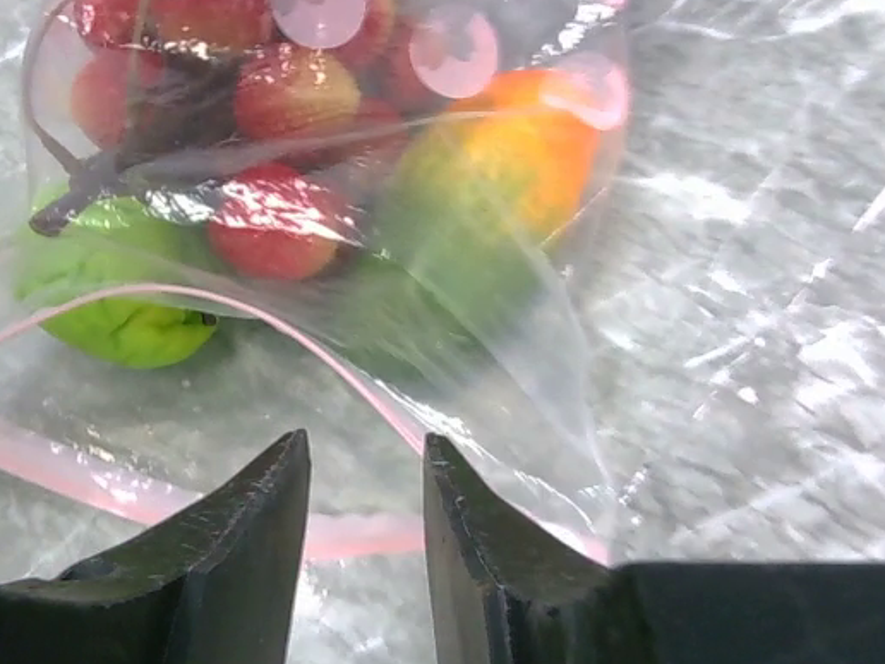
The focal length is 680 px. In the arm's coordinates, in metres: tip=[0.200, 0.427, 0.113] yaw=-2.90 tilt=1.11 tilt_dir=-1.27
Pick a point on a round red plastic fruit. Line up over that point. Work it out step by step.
Round red plastic fruit: pixel (276, 225)
Where the gripper would land: (409, 482)
Offset right in the image ≈ -0.028 m
Offset up in the image ≈ 0.066 m
Image right, in the arm's axes = (cos(yaw), sin(yaw)) = (cos(-2.90), sin(-2.90)) = (-0.971, -0.239)
Image up, in the arm's axes = (-sin(yaw), cos(yaw)) = (0.239, -0.971)
Move = offset right · image right + offset up · image up = -0.028 · (-0.971, -0.239) + 0.066 · (0.239, -0.971) = (0.043, -0.057) m
Target = tip + move = (0.200, 0.427) + (0.043, -0.057) = (0.243, 0.370) m
Distance to move = √(0.043² + (-0.057)²) = 0.071 m
Already lined up (within 0.02 m)? 0.071 ≥ 0.02, so no
